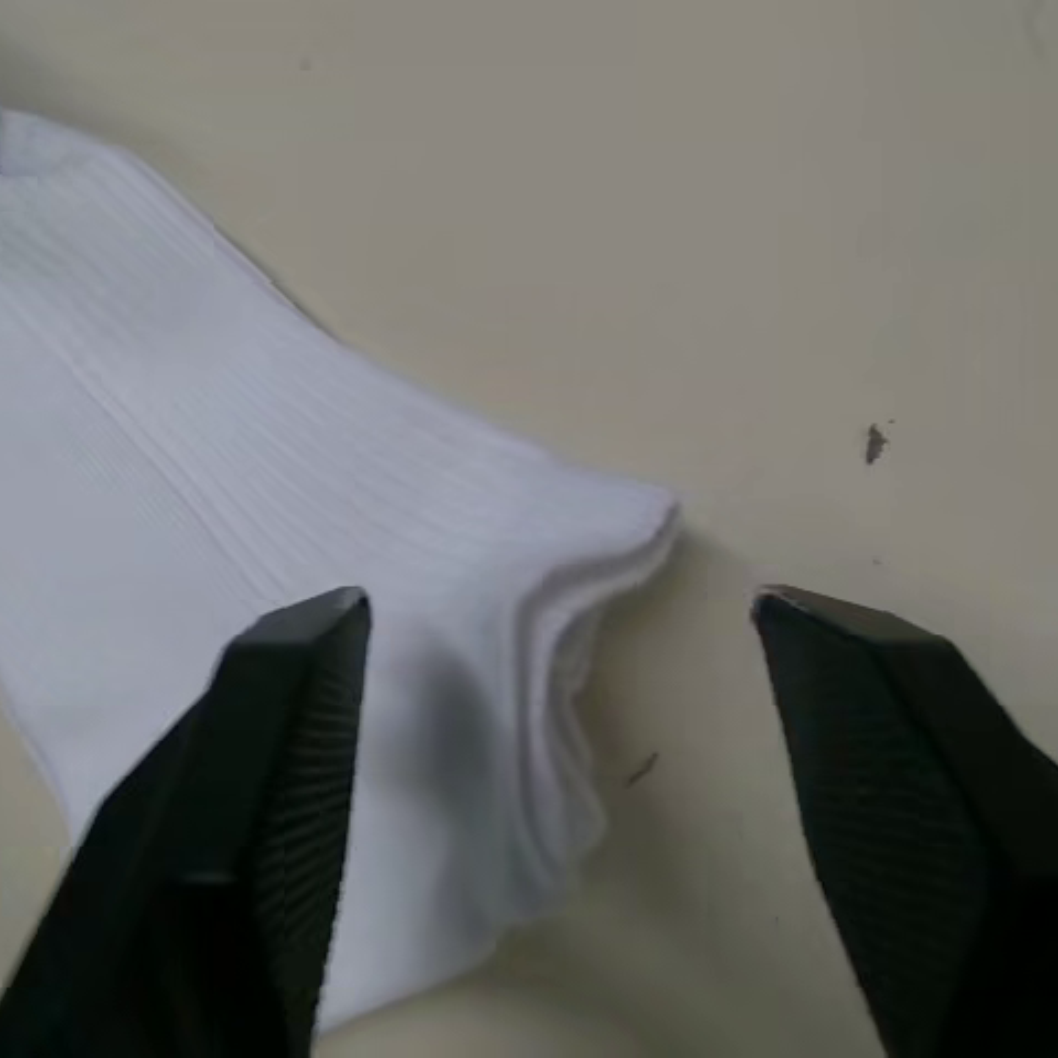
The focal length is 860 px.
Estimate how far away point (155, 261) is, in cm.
16.5
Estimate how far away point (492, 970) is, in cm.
10.4
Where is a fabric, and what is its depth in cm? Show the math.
Position in the image: (67, 402)
Edge pixels: (30, 745), (301, 314)
Apparent span = sqrt((301 - 30)^2 + (745 - 314)^2) = 509 px
Physical span: about 8.9 cm
Distance from the camera = focal length * physical span / apparent span = 860 * 8.9 / 509 = 15.0 cm
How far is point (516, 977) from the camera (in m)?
0.103
